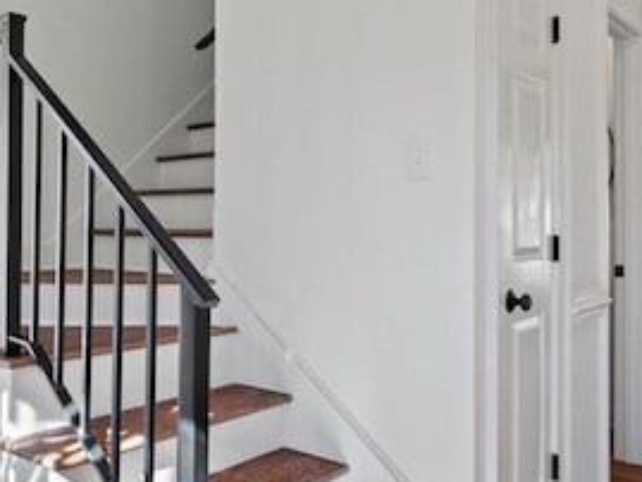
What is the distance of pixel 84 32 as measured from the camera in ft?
11.1

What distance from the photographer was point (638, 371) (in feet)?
12.3

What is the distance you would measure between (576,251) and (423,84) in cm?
119

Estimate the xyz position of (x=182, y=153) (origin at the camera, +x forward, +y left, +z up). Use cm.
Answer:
(373, 74, 46)

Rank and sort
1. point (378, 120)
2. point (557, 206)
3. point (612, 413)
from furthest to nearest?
point (612, 413) > point (557, 206) > point (378, 120)

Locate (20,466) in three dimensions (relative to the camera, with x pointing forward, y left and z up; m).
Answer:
(1.86, 0.81, -0.61)

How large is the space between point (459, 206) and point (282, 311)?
0.74 m

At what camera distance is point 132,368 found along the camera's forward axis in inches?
88.6

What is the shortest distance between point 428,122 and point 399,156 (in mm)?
133

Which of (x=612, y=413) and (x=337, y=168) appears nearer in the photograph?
(x=337, y=168)

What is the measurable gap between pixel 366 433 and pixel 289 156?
0.94 m

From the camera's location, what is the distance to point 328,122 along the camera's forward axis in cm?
240

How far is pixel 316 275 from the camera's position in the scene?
7.99 feet

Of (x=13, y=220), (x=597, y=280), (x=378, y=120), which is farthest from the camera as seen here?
(x=597, y=280)

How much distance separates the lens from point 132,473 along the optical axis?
6.36 feet

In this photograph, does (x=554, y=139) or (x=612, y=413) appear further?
(x=612, y=413)

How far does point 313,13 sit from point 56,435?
1.57 m

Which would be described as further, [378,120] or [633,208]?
[633,208]

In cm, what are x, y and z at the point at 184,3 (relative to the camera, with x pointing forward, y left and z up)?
(394, 77, 134)

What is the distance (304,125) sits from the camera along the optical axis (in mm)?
2459

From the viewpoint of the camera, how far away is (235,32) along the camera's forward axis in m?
2.66

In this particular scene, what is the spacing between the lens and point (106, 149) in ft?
11.4

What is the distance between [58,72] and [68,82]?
0.07 meters
